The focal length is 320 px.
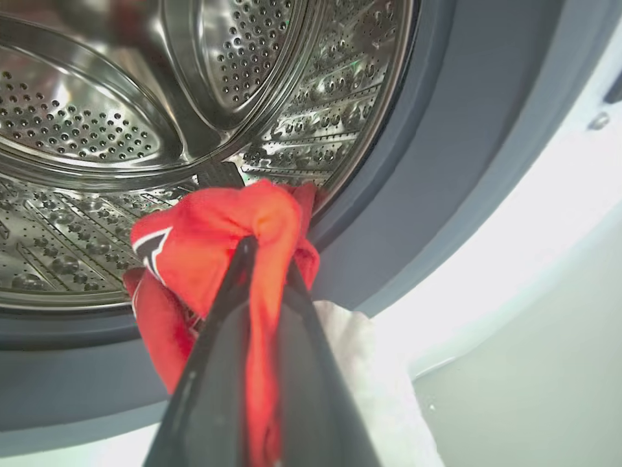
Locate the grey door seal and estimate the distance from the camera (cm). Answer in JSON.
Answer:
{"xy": [439, 163], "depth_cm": 16.7}

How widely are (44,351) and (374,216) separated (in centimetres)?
22.2

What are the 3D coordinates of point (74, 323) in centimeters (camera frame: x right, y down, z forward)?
(-16.3, 6.3, 20.2)

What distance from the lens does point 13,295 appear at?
0.192 m

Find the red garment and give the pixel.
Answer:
(206, 227)

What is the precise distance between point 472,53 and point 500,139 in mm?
36

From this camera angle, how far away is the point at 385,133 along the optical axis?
202mm

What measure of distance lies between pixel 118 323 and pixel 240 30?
0.385 metres

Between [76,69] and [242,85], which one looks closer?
[76,69]

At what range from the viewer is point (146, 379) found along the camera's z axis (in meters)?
0.194

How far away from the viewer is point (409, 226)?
187 mm

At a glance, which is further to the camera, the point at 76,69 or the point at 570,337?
the point at 570,337

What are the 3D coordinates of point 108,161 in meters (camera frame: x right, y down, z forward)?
(-0.291, -0.104, 0.426)

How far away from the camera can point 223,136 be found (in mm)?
480

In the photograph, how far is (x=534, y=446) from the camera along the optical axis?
1.544 ft

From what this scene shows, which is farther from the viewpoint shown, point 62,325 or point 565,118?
point 62,325

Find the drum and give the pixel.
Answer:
(19,117)

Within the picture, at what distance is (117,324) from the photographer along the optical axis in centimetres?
21.7

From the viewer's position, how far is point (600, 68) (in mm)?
126

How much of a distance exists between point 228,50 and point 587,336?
0.713 meters
